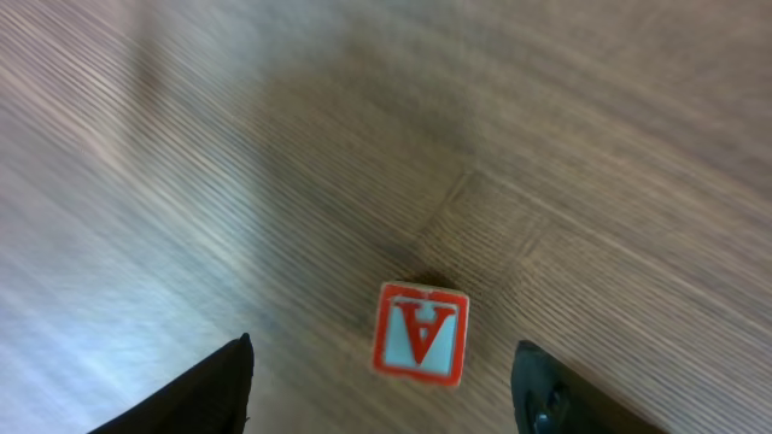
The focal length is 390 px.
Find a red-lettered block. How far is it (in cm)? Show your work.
Pixel: (422, 311)
Endpoints: (414, 378), (427, 286)
Span in the image = sqrt((427 - 414)^2 + (378 - 286)^2) = 93 px
Physical span ≈ 3.0 cm
Distance = focal length * physical span / span in the image = 390 * 3.0 / 93 = 12.6 cm
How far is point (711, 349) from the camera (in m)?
0.143
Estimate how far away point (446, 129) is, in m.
0.168
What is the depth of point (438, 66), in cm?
17.3
